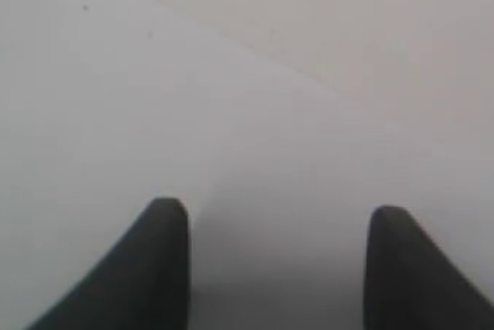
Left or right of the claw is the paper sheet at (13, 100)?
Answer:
Left.
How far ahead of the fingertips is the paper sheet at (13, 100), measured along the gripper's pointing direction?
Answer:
Roughly 1.4 in.
